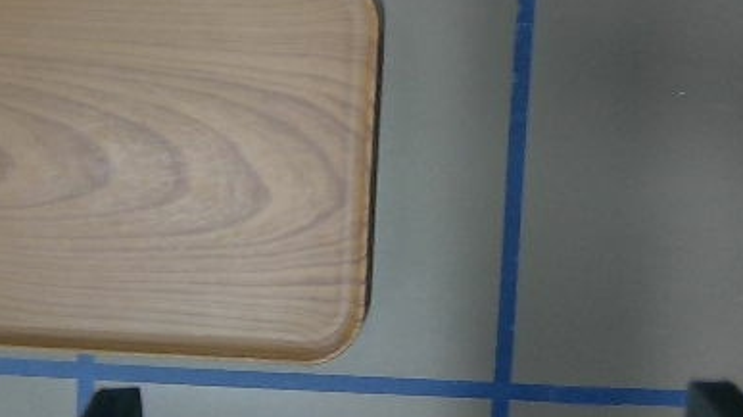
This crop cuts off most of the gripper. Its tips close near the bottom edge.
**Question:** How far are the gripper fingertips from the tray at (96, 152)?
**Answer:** 38.5 centimetres

